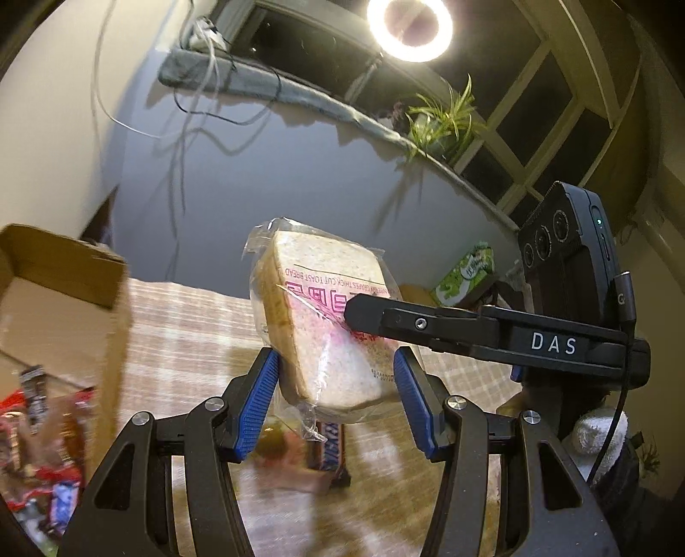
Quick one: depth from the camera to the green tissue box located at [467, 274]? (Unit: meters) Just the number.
0.913
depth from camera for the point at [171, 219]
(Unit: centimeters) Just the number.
54.5
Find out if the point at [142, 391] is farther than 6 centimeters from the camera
Yes
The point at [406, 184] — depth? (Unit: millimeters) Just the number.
664
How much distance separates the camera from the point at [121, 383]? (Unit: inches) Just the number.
5.3
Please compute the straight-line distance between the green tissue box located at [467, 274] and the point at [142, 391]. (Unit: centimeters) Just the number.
100.5
